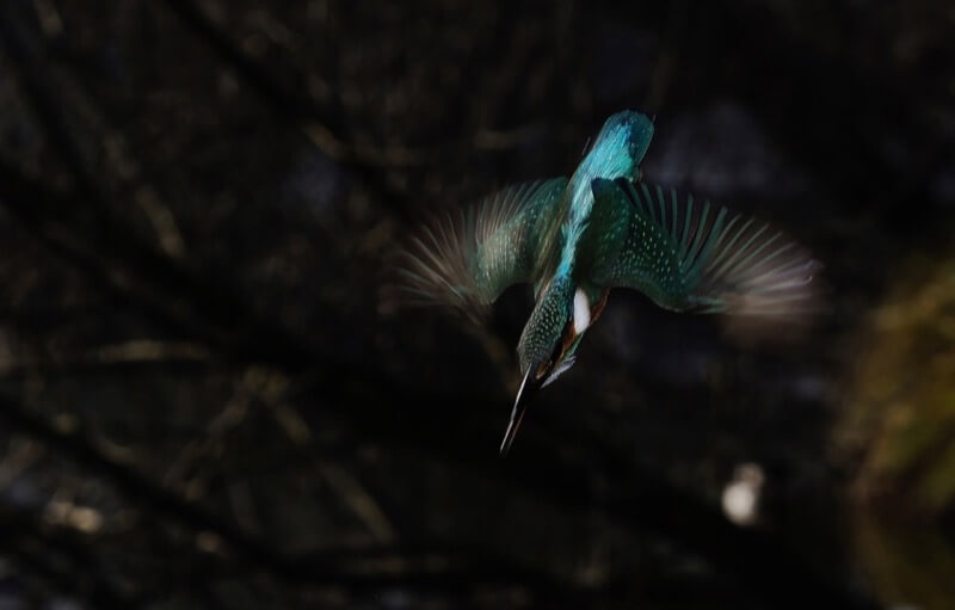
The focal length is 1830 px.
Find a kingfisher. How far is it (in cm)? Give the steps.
Position in the image: (603, 257)
Endpoints: (399, 267), (803, 250)
Size in the image = sqrt((803 - 399)^2 + (267 - 250)^2) = 404 px
True size: about 18.5 cm
Distance = focal length * true size / size in the image = 1830 * 18.5 / 404 = 83.8 cm
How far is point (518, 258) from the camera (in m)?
0.90
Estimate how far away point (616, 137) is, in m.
0.88
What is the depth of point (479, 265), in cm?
91.4
